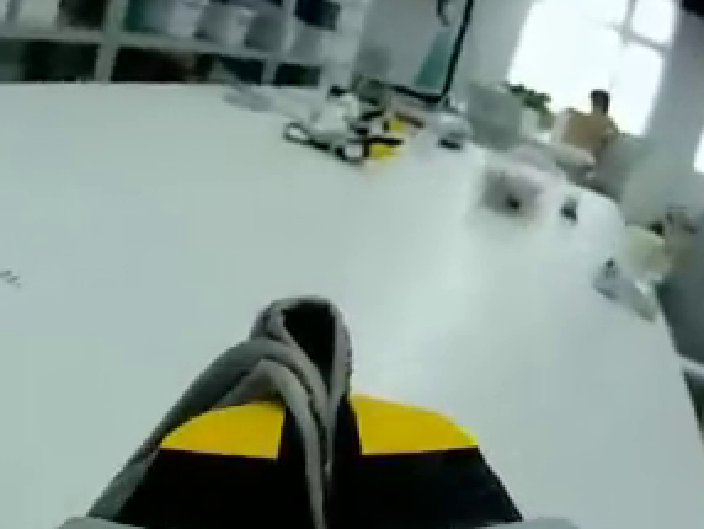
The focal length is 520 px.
What's the distance from my viewpoint to the spot at pixel (331, 67)? Give it in metres. Approximately 4.68 m.
How far into the scene is the spot at pixel (488, 11), counting from the camera? Give it in metres. I'd estimate 5.17 m.
Determine whether the spot at pixel (523, 20) or the spot at pixel (695, 471) is closer to the camera. The closer one is the spot at pixel (695, 471).
Please tell me the depth of the spot at pixel (23, 409) as seen from the camera. Give it in metres. 0.25 m.
